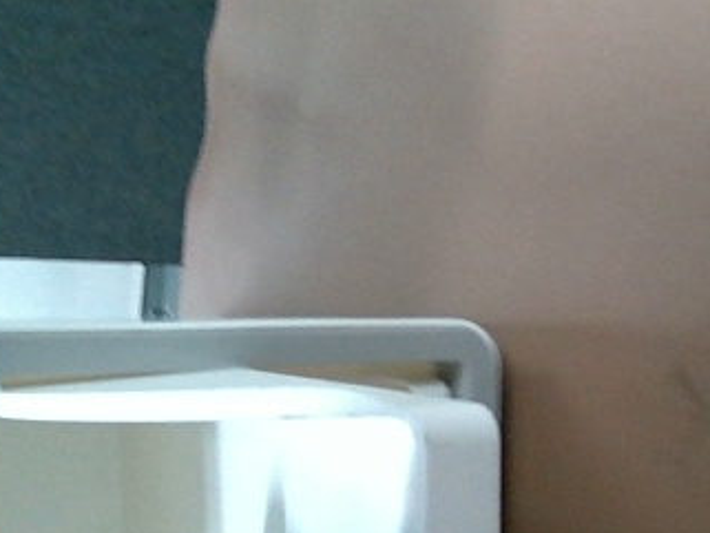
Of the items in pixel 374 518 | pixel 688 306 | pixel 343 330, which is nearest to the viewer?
pixel 374 518

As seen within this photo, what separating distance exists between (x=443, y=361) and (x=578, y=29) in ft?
0.344

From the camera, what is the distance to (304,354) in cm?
24.2

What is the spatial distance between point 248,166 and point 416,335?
309 mm

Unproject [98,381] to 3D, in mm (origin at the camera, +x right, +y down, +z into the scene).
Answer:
(-68, 31, 234)

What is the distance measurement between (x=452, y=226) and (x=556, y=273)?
0.213ft

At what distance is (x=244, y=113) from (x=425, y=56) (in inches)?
9.44

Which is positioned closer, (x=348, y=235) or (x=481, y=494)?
(x=481, y=494)

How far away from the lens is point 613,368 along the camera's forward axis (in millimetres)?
226

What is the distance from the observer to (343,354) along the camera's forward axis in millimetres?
247

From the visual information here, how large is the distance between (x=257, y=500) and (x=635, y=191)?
0.141 meters

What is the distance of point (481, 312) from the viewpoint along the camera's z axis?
28.9cm

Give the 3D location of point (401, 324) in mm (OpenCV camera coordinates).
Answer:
(14, 17, 255)

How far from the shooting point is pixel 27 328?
21.5 centimetres

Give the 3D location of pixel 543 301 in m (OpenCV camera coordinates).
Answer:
(0.057, 0.011, 0.257)

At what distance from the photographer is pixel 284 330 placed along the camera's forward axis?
240 millimetres

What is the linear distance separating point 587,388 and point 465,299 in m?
0.073

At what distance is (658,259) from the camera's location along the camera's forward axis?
0.212m

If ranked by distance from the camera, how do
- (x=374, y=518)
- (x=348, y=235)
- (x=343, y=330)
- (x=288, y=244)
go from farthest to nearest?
(x=288, y=244) → (x=348, y=235) → (x=343, y=330) → (x=374, y=518)

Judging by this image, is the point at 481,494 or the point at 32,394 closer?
the point at 481,494

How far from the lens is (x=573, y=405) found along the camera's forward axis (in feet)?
0.787

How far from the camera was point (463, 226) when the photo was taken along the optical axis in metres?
0.303

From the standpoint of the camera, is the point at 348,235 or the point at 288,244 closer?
the point at 348,235
